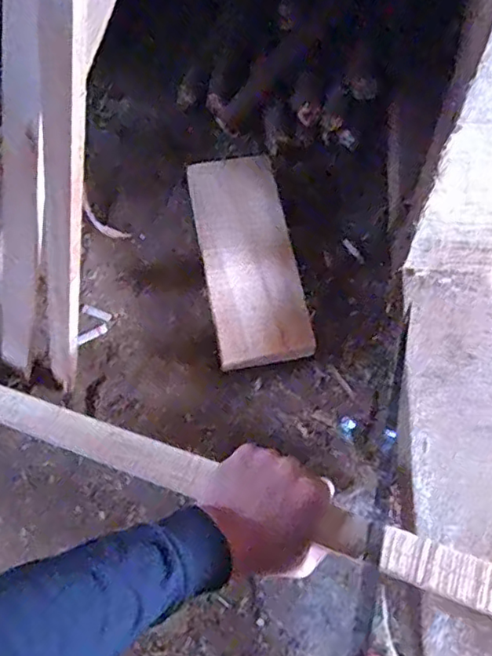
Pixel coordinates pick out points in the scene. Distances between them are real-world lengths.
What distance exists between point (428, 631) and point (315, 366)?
10.44 inches

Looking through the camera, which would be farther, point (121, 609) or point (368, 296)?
point (368, 296)

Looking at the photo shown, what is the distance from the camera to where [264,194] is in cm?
65.1

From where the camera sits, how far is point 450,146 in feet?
1.41

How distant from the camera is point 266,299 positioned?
2.033ft

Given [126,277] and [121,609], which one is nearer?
[121,609]

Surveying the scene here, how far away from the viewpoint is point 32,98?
14.96 inches

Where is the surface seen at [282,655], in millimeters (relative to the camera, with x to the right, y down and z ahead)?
(32, 287, 520)

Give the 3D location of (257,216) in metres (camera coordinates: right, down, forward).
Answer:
(0.013, -0.124, 0.642)

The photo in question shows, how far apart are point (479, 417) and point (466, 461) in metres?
0.04

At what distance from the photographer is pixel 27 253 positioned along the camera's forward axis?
1.622ft

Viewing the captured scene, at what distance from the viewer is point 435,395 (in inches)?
20.55

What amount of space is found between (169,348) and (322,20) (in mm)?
431

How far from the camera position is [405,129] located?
0.66 m

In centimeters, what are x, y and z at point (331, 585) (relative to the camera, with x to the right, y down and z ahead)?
(7.8, 23.5, 54.0)

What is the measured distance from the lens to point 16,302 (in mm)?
558

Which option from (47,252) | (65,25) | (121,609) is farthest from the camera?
(47,252)

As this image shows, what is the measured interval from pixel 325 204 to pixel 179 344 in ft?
0.82

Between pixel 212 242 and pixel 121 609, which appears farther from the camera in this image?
pixel 212 242

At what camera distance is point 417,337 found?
545mm

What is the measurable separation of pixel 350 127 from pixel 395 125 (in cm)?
5.5

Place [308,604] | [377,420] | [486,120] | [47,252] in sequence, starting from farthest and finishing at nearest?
[377,420] > [308,604] > [47,252] > [486,120]

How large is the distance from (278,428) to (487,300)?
0.791 feet
